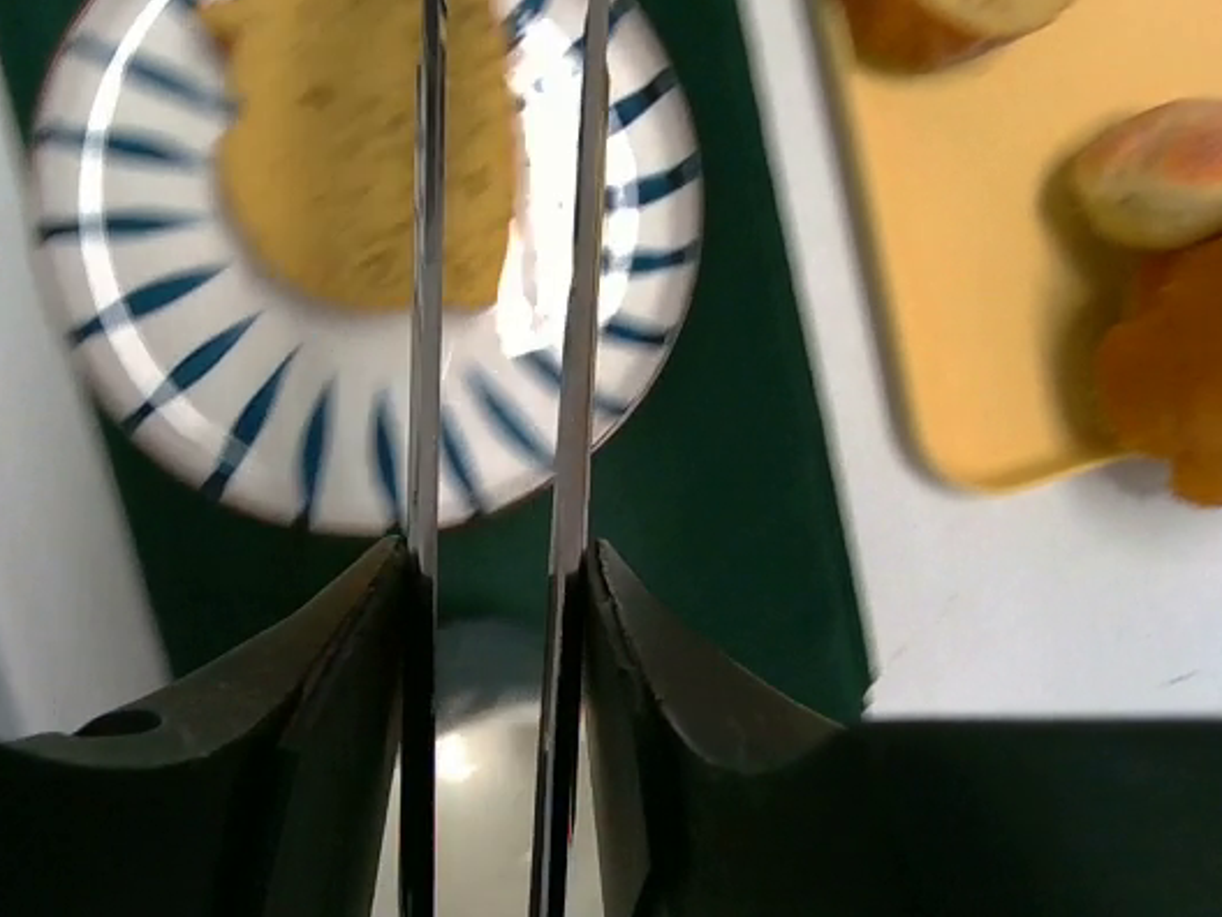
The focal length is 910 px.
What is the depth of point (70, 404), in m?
0.293
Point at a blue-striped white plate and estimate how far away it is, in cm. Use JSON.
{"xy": [269, 397], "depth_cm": 28.8}
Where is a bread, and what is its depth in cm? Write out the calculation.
Pixel: (1179, 172)
Endpoints: (1169, 103), (1179, 247)
Size in pixels = sqrt((1179 - 1169)**2 + (247 - 103)**2) = 144 px
Actual size ~ 5.1 cm
Depth = focal length * actual size / size in pixels = 910 * 5.1 / 144 = 32.2 cm
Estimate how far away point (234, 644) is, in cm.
30.2
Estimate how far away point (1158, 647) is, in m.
0.369
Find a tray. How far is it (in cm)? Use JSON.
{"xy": [1000, 295], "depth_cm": 33.9}
